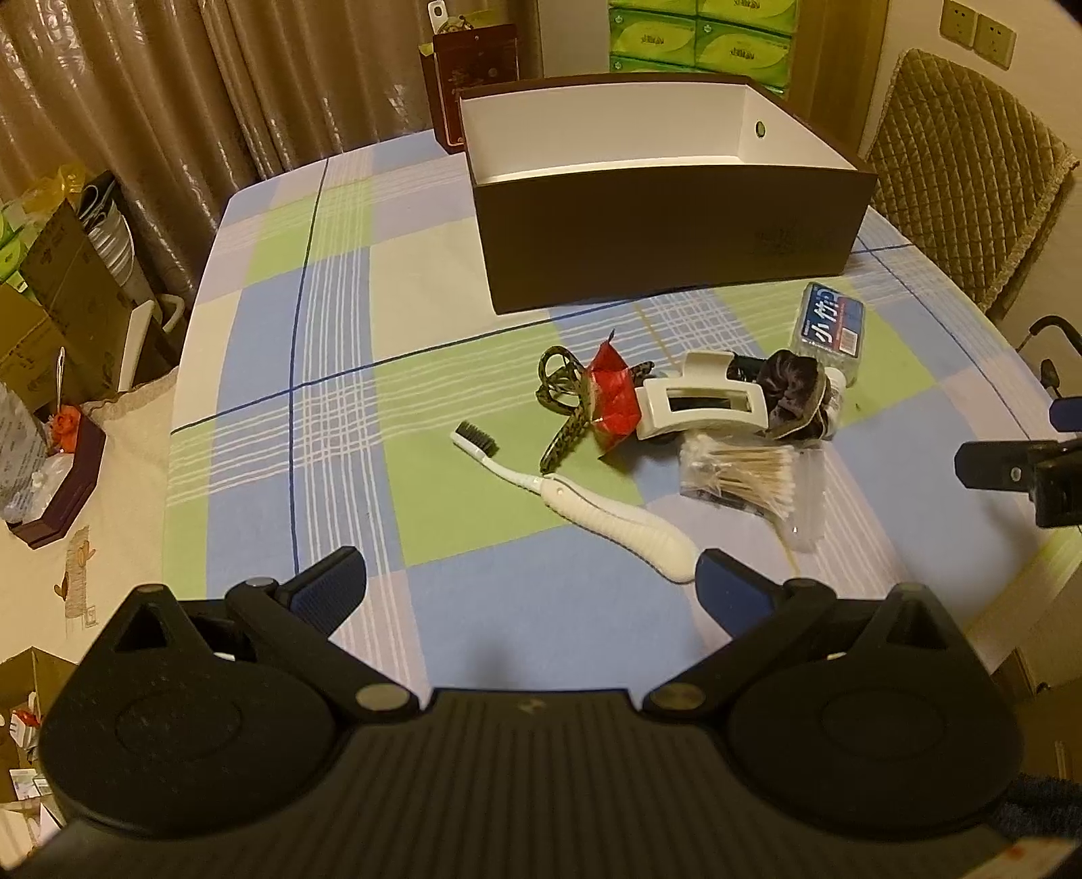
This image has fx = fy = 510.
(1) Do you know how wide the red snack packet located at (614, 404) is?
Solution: 0.027 m
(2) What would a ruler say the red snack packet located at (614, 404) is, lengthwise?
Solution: 0.053 m
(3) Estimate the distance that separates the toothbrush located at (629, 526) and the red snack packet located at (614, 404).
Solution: 0.070 m
